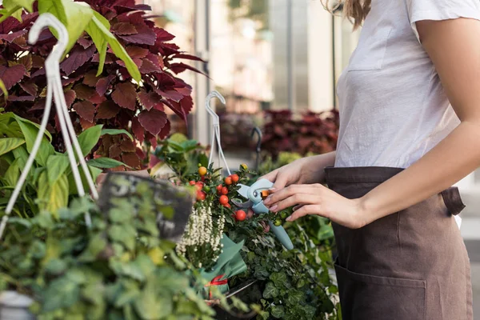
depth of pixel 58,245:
41.2 inches
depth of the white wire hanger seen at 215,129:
63.7 inches
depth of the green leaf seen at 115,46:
48.7 inches
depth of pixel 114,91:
64.9 inches
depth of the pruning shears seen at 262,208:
58.2 inches
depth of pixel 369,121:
58.7 inches
